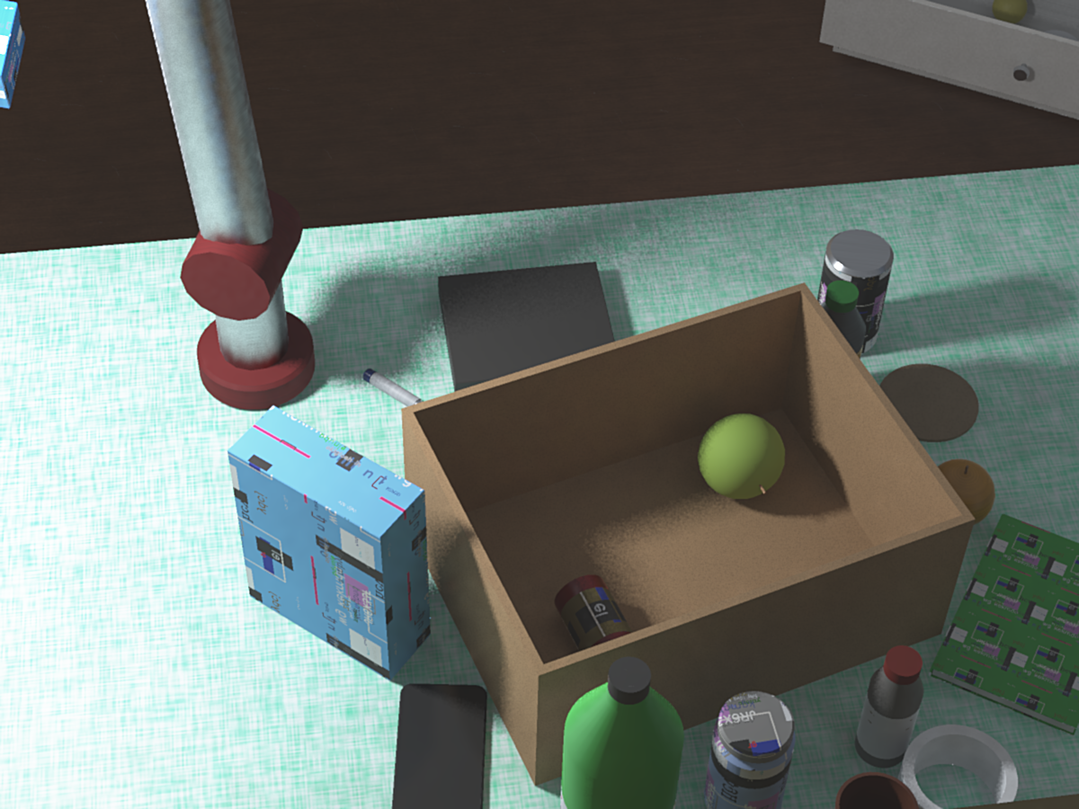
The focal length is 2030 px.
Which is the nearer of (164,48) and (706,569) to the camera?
(164,48)

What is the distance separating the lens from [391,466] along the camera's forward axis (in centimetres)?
194.9

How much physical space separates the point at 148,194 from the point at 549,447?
1.840m

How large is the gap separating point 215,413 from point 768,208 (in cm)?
63.9

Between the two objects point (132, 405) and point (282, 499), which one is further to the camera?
point (132, 405)

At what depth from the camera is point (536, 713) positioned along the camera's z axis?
5.379 feet

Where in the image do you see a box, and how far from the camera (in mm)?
(333, 541), 1682 mm

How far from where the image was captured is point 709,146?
3.654 metres

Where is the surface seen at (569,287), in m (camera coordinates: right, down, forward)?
(0.031, -0.120, 2.075)

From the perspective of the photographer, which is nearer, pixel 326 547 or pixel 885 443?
pixel 326 547

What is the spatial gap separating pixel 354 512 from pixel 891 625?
48.9 cm

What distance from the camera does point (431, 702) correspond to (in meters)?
1.767

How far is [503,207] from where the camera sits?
3.542m

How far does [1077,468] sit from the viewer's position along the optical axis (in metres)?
1.963

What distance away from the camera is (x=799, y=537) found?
1898 millimetres

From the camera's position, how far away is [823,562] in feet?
6.168

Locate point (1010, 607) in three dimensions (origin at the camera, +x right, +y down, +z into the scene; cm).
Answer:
(42.6, 18.4, 183.9)

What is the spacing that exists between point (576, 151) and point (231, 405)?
1751 mm
